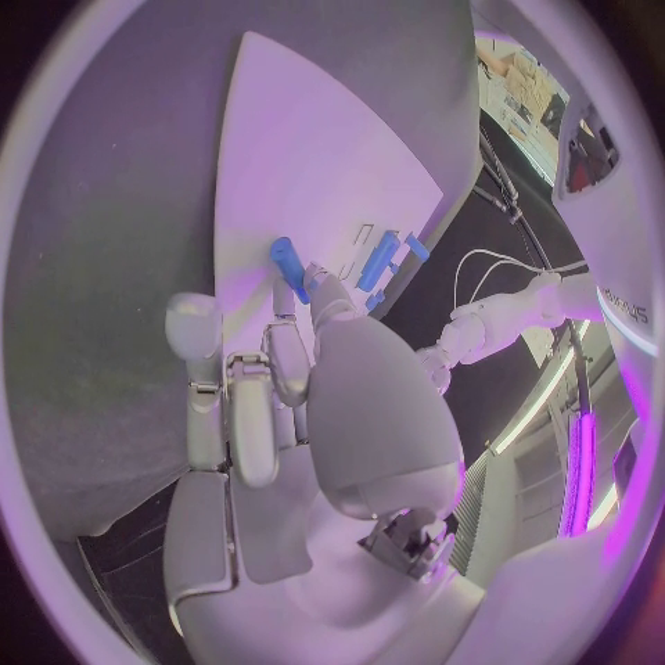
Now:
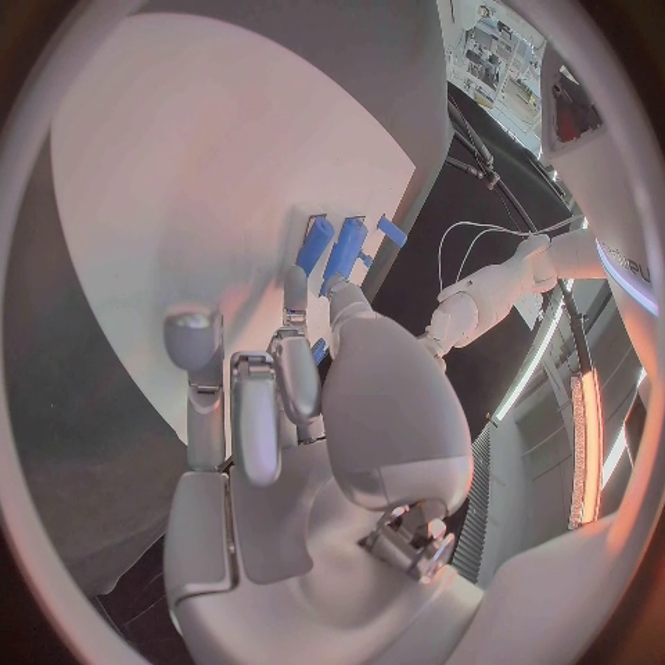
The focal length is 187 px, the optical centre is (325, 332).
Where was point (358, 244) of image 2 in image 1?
[390, 253]
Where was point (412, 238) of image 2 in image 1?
[434, 257]
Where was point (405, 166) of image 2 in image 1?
[433, 192]
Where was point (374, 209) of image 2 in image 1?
[405, 227]
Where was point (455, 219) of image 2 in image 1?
[475, 246]
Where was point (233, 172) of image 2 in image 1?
[327, 186]
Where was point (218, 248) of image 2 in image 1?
[305, 232]
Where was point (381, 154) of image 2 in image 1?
[416, 184]
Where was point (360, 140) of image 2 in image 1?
[403, 174]
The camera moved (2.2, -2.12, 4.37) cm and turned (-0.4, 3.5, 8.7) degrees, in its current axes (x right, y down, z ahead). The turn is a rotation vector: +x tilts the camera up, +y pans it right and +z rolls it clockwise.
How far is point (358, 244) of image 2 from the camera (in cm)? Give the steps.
Match in image 1: (390, 253)
Lens distortion: too large to triangulate
Estimated depth ≈ 14.2 cm
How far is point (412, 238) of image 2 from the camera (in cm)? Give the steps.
Match in image 1: (434, 257)
Lens distortion: too large to triangulate
Estimated depth ≈ 70.6 cm
